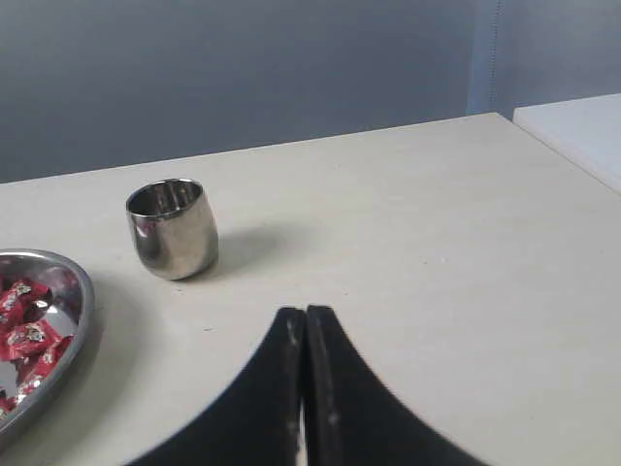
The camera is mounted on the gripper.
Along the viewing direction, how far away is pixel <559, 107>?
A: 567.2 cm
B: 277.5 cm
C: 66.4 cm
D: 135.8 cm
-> C
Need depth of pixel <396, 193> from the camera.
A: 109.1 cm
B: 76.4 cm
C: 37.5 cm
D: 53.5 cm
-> D
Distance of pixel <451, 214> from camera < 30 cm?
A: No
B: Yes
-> A
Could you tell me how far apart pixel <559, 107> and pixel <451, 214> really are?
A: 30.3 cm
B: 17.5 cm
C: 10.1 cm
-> A
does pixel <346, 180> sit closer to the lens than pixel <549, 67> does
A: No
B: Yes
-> B
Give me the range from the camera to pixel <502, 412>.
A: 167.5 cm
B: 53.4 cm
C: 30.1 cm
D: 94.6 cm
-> C
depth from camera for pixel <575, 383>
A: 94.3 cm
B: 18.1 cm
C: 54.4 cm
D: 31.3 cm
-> D
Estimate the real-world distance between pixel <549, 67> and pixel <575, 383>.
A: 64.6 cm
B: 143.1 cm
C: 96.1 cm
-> A
